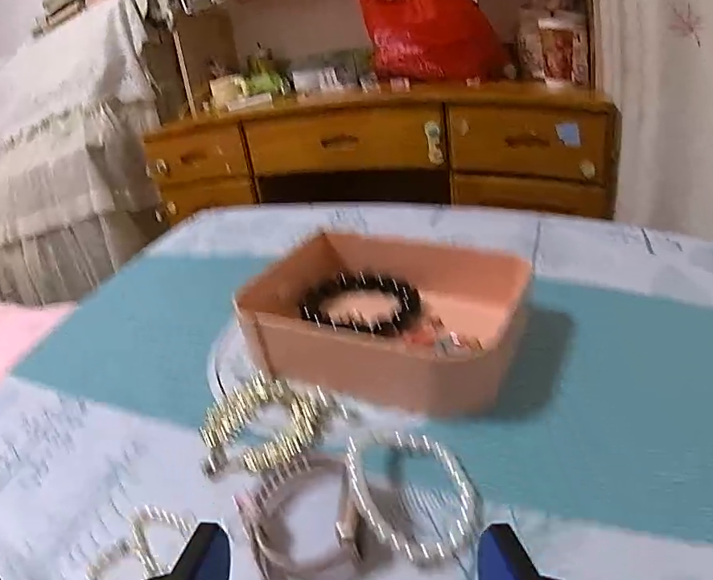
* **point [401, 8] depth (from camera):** 102 centimetres
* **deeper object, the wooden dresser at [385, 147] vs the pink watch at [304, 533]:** The wooden dresser
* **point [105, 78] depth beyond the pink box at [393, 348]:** 102 centimetres
